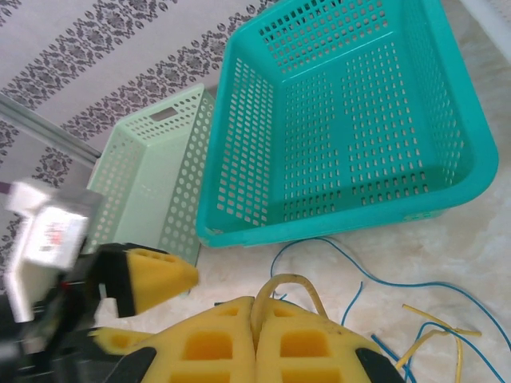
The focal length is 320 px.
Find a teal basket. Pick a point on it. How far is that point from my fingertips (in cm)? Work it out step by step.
Where the fingertips would meet: at (257, 313), depth ≈ 9.3 cm
Teal basket: at (350, 125), depth ≈ 40.3 cm
Forward = object depth − fingertip depth = 40.3 − 9.3 = 31.0 cm
Right of the fingertips ≈ 12.1 cm
Down from the fingertips ≈ -12.4 cm
Distance = √(forward² + right² + down²) = √(31.0² + 12.1² + (-12.4)²) = 35.5 cm
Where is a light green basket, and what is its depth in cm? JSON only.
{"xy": [148, 175], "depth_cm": 63.3}
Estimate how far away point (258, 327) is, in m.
0.073
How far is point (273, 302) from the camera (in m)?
0.086
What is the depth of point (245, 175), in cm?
39.5
